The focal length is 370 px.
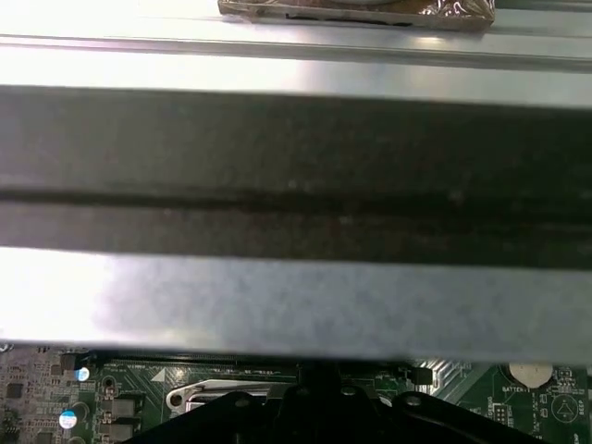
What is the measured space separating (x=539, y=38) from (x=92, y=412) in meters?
0.315

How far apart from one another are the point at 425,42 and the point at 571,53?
3.44 inches

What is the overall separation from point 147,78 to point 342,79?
114 mm

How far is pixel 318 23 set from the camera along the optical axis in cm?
21.5

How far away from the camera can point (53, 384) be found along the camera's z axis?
0.547 ft

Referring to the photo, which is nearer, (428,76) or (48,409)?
(48,409)

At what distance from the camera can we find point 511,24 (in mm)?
218

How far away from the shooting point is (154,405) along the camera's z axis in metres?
0.166

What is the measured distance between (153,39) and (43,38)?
6.4cm

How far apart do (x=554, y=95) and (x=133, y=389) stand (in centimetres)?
27.8

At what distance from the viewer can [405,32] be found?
8.48 inches

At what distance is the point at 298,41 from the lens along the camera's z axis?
0.214 meters

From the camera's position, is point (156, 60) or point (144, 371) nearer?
point (144, 371)

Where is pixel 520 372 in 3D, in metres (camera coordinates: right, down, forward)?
(0.102, 0.066, 0.163)

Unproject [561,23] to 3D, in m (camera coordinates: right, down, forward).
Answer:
(0.162, -0.122, 0.219)

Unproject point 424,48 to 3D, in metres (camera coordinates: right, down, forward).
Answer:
(0.077, -0.106, 0.216)

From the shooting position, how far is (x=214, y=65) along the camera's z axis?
0.702 feet

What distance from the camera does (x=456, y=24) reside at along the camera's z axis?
0.697 feet

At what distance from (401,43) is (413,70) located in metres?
0.018

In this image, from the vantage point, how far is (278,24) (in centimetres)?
21.4

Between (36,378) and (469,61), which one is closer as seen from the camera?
(36,378)
